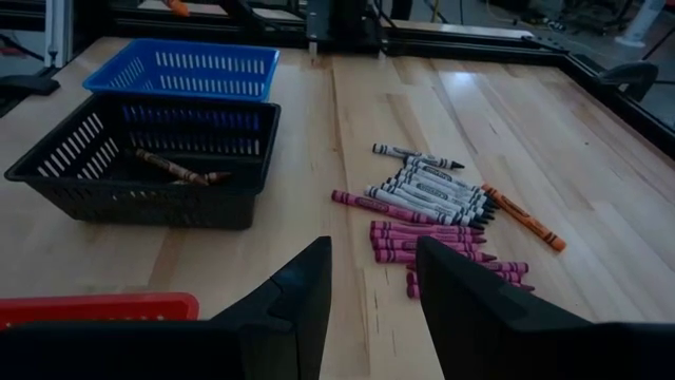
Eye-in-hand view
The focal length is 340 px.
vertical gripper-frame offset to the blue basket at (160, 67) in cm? Up by 5.2 centimeters
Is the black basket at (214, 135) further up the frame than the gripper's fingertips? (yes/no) Yes
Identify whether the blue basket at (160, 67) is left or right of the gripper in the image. Left
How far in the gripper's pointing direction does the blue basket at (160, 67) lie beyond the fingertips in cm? Around 30.1 centimeters
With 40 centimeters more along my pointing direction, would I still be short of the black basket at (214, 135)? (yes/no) No
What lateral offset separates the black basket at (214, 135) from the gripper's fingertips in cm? Left by 12.3 centimeters
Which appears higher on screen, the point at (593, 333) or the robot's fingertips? The robot's fingertips
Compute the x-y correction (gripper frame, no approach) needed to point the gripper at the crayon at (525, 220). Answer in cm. Right by 14.6 centimeters and down by 6.9 centimeters
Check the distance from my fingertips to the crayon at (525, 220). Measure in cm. Around 23.3 centimeters
